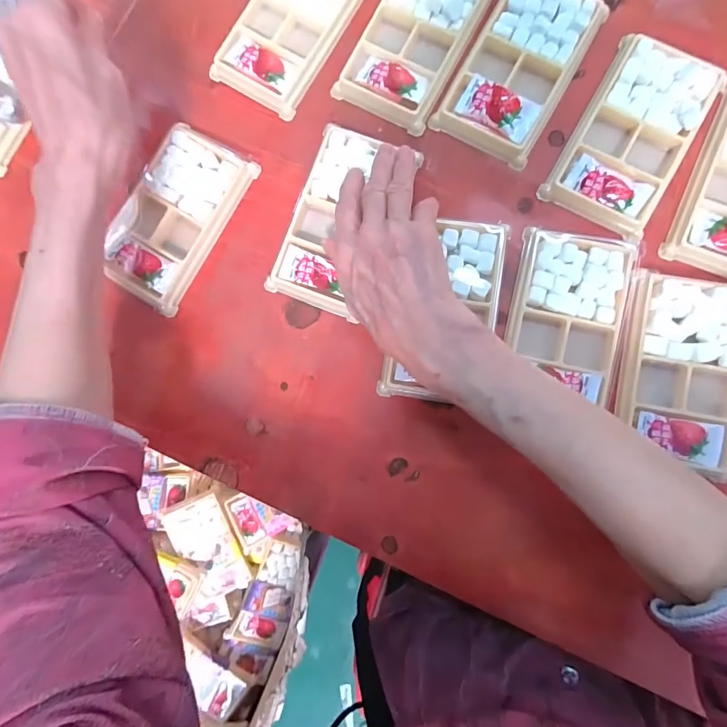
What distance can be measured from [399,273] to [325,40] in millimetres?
214

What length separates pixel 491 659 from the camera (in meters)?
0.323

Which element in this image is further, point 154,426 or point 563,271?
point 154,426

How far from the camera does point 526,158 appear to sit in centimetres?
30.1

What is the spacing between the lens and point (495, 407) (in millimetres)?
227

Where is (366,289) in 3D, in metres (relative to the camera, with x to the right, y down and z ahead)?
(0.002, -0.047, 0.263)

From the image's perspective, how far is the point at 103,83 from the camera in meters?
0.255

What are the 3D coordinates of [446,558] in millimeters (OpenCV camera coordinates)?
(59, 139, 299)

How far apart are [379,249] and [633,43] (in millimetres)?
248

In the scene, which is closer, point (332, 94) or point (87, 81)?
point (87, 81)

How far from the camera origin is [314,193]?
31.4 cm

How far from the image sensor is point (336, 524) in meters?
0.313

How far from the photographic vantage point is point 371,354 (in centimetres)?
31.3

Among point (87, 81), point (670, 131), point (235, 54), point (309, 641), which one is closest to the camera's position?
point (87, 81)

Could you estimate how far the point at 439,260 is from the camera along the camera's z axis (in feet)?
0.851

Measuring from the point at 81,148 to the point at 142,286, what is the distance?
0.325ft

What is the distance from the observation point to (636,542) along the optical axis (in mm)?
196

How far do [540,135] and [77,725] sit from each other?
1.384 feet

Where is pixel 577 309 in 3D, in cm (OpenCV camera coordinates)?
(15.2, -3.8, 28.6)

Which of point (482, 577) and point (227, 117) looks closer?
point (482, 577)

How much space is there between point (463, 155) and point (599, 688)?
0.410 m

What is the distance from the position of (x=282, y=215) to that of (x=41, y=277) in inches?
6.28

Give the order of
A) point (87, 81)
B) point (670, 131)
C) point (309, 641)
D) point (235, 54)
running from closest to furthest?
point (87, 81), point (670, 131), point (235, 54), point (309, 641)
